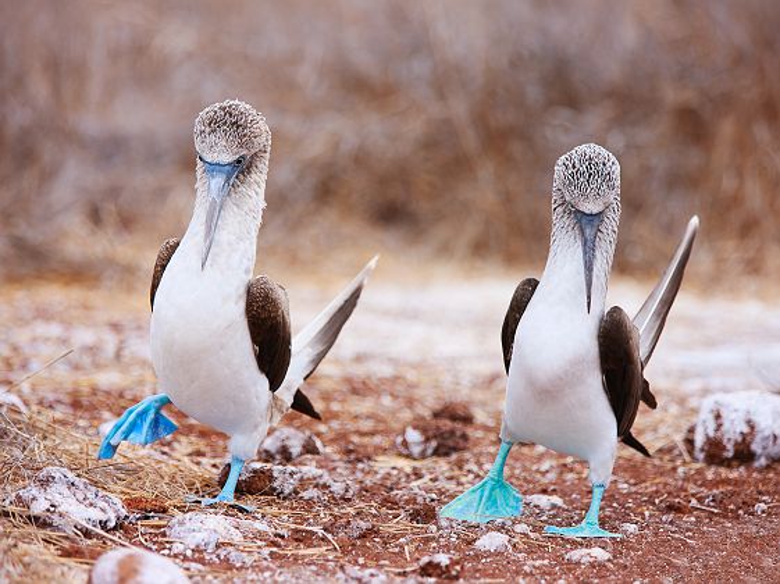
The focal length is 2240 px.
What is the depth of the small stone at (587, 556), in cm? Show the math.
Edge pixels: (565, 557), (610, 555)
Real size ≈ 13.3 cm
Apparent size = sqrt((610 - 565)^2 + (557 - 555)^2) = 45 px
Depth = focal length * real size / apparent size = 2240 * 13.3 / 45 = 662.0 cm
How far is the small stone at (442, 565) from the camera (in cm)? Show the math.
Edge pixels: (418, 563), (462, 569)
Real size ≈ 11.8 cm
Apparent size = sqrt((462 - 418)^2 + (569 - 563)^2) = 44 px
Depth = focal length * real size / apparent size = 2240 * 11.8 / 44 = 600.7 cm
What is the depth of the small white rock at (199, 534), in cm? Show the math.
Edge pixels: (165, 529), (243, 537)
Real size ≈ 21.7 cm
Apparent size = sqrt((243 - 165)^2 + (537 - 529)^2) = 78 px
Depth = focal length * real size / apparent size = 2240 * 21.7 / 78 = 623.2 cm
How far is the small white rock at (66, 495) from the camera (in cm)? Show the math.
Edge pixels: (30, 480), (115, 527)
Real size ≈ 26.9 cm
Apparent size = sqrt((115 - 30)^2 + (527 - 480)^2) = 97 px
Depth = focal length * real size / apparent size = 2240 * 26.9 / 97 = 621.2 cm
